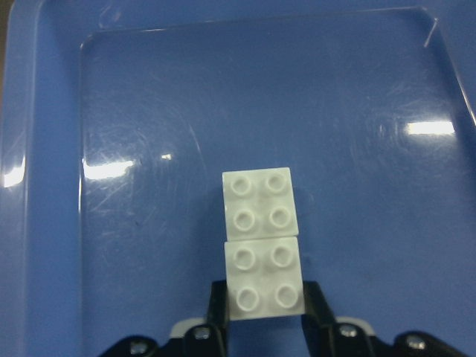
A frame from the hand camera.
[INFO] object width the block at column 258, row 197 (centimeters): 3.2
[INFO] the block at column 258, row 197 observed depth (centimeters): 15.8
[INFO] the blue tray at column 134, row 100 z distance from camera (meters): 0.193
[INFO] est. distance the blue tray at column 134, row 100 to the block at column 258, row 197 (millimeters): 92
